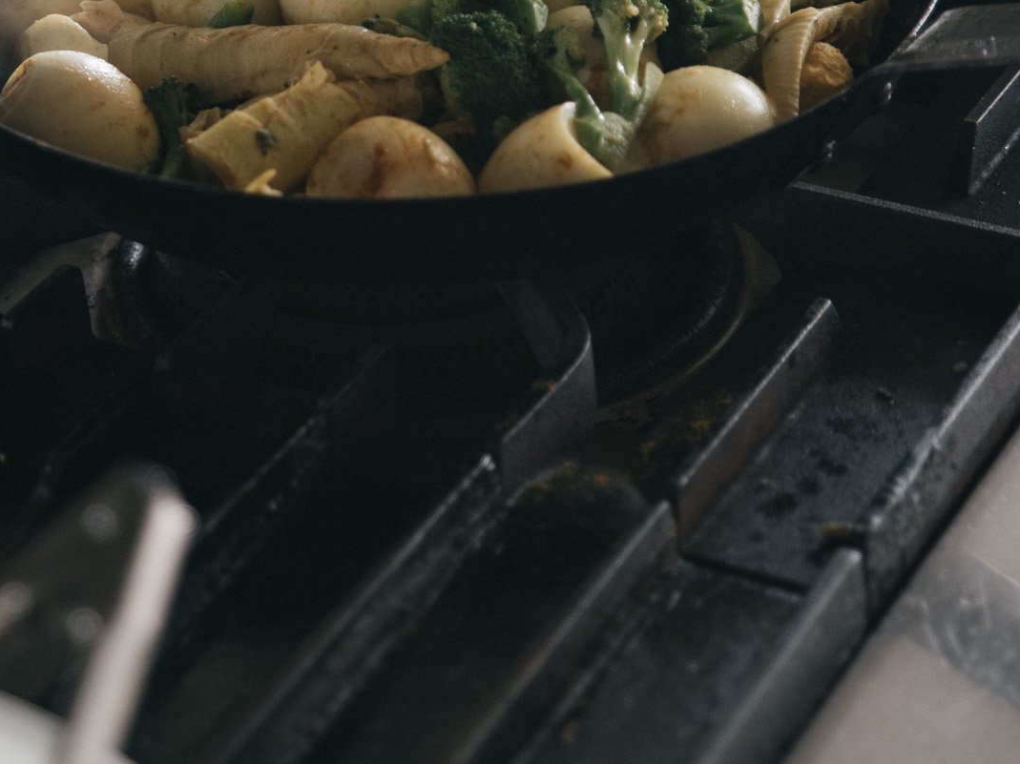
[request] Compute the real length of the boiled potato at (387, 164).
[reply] Approximately 4.2 centimetres.
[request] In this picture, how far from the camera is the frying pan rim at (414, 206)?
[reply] The frying pan rim at (414, 206) sits about 72.3 centimetres away.
